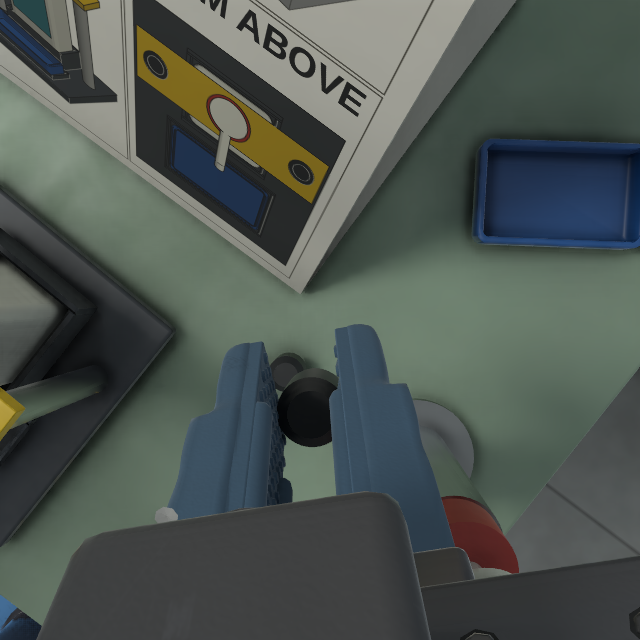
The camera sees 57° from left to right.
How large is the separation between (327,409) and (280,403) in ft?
0.040

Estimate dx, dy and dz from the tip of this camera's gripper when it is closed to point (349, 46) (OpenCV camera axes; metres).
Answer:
(0.012, -0.096, 0.015)

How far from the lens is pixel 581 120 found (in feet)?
0.981

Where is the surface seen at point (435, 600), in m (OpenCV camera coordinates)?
(0.013, 0.032, 0.067)

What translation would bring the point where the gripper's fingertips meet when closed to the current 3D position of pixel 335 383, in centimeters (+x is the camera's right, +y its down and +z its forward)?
(0.7, 0.1, -0.4)

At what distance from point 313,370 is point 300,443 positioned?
0.84 inches

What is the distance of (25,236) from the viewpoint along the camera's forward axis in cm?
30.0

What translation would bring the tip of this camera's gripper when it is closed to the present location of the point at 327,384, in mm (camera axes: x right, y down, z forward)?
(5, 1, -8)

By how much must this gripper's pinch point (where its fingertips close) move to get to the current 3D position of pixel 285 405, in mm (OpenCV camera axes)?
(-6, 6, -9)

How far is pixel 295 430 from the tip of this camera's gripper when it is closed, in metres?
0.016

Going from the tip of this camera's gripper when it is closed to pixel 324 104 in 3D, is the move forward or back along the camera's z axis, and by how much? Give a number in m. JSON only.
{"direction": "forward", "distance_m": 0.038}

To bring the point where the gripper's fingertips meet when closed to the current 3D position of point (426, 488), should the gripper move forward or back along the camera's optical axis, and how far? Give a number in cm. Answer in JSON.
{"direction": "back", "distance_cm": 6.2}

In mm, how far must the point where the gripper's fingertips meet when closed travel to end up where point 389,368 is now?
157

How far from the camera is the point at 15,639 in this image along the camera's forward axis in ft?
2.544

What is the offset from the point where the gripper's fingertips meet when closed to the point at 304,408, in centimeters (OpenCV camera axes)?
(-0.1, 0.7, -1.0)

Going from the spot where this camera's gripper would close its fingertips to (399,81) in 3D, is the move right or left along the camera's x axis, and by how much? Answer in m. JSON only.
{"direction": "right", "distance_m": 0.026}

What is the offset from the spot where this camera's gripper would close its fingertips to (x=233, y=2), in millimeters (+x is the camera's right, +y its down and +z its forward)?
(-24, -115, 27)

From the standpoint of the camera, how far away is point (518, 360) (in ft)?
1.005

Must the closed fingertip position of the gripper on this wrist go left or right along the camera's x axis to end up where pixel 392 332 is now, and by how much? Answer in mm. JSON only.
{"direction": "right", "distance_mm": 41}

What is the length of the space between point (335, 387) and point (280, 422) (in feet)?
0.055
